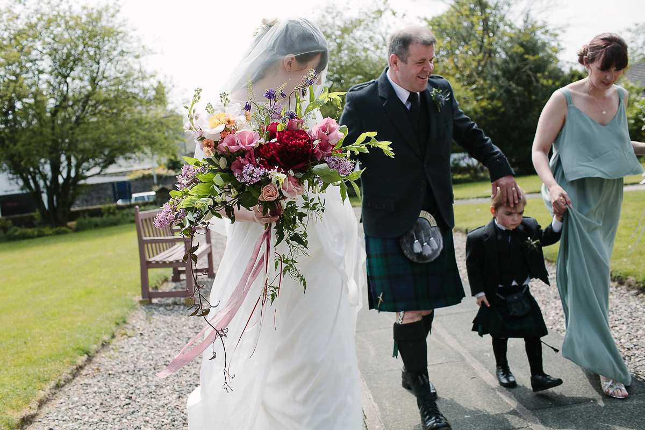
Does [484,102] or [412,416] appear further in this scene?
[484,102]

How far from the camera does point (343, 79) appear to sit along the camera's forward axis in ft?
97.5

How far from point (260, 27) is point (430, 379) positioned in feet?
9.28

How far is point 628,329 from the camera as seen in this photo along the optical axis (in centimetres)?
430

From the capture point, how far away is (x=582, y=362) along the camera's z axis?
3318mm

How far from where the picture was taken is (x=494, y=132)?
93.2 ft

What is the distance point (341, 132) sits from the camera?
8.14 feet

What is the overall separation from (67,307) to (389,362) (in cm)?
477

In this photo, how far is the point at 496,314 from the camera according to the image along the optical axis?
3490 millimetres

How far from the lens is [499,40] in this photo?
30.7 m

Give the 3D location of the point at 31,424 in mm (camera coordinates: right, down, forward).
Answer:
(-2054, 1480, 3432)

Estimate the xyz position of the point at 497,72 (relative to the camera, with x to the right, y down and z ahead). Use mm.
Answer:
(10142, -8216, 28047)

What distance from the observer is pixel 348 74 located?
28984 mm

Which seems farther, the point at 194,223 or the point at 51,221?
the point at 51,221

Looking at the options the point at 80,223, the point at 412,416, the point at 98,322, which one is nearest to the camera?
the point at 412,416

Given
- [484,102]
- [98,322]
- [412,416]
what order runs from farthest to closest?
[484,102] > [98,322] > [412,416]

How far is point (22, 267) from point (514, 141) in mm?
24873

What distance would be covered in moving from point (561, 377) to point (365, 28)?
30.4 meters

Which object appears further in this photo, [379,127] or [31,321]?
[31,321]

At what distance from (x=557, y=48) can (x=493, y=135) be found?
6.74 metres

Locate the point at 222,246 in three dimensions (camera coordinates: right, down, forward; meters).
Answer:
(-2.63, 0.84, 12.74)

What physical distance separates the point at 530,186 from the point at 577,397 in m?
15.5

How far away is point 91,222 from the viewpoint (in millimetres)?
23078
